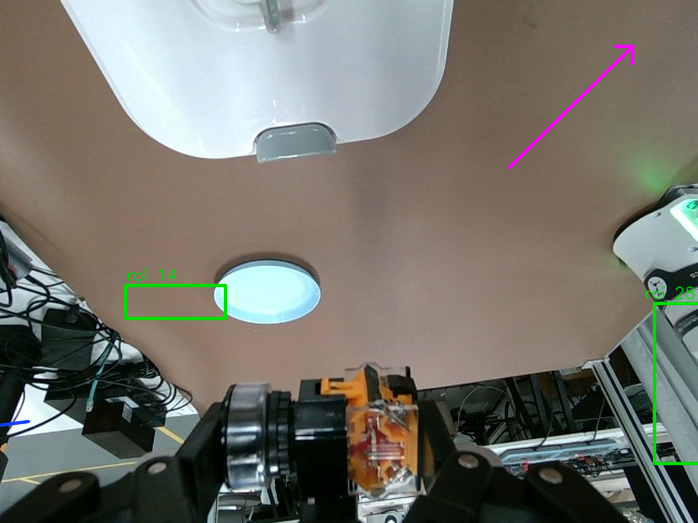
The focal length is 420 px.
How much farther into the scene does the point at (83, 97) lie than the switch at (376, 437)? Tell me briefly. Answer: Roughly 12.0 inches farther from the camera.
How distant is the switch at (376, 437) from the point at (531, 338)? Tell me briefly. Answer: Looks like 39.1 inches.
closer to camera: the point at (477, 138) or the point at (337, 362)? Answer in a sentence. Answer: The nearer one is the point at (477, 138).
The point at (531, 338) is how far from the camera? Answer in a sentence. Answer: The camera is 40.4 inches from the point at (531, 338).
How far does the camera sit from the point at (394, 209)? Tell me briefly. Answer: Looks like 24.6 inches.
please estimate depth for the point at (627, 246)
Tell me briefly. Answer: Depth: 27.8 inches.
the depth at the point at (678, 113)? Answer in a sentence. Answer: I'd estimate 21.2 inches.
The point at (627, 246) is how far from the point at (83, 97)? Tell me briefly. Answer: Approximately 31.9 inches.
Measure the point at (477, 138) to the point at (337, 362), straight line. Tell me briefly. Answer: Looks like 25.9 inches.
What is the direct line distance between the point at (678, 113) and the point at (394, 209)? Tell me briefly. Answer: Close to 15.2 inches.
